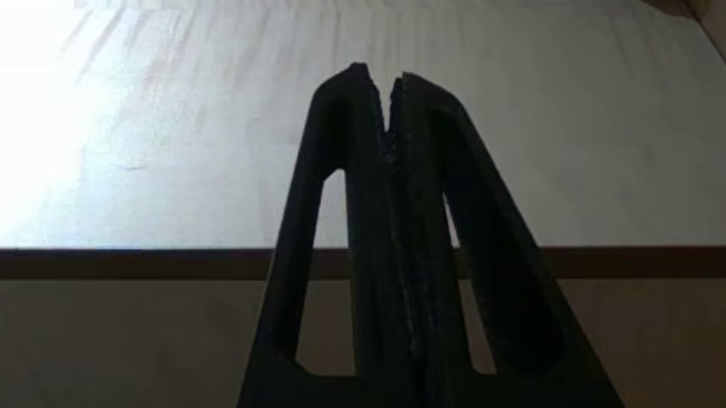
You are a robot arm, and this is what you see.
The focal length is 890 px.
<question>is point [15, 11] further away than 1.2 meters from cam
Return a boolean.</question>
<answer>False</answer>
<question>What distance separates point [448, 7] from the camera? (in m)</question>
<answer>Its depth is about 0.536 meters.</answer>
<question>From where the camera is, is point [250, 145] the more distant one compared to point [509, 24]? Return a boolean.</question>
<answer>False</answer>
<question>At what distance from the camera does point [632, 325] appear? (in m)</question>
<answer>Estimated at 0.432 meters.</answer>
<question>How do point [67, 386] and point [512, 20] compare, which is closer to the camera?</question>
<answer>Point [67, 386] is the nearer one.</answer>
